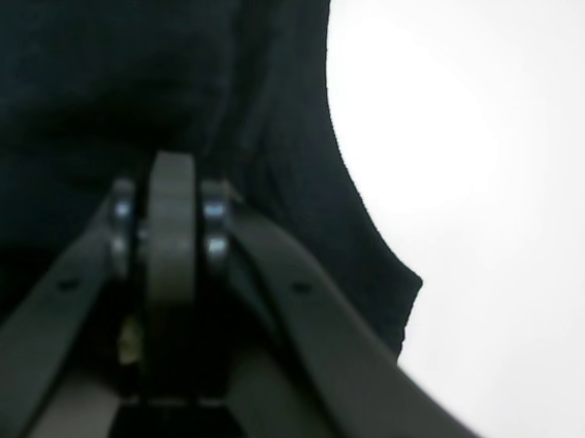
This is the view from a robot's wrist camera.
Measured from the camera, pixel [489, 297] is 22.8 centimetres away.
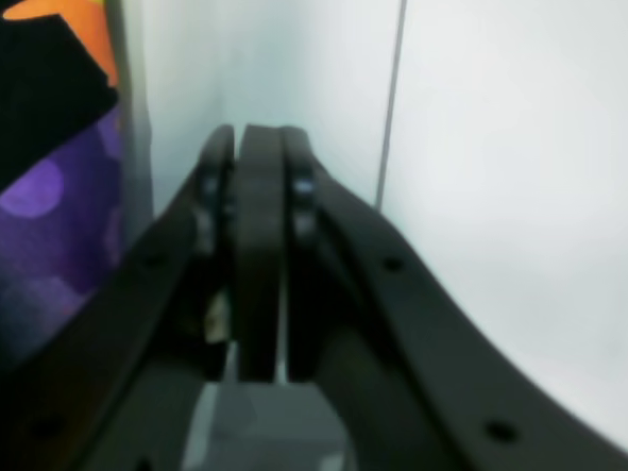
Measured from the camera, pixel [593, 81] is 16.9 centimetres away.
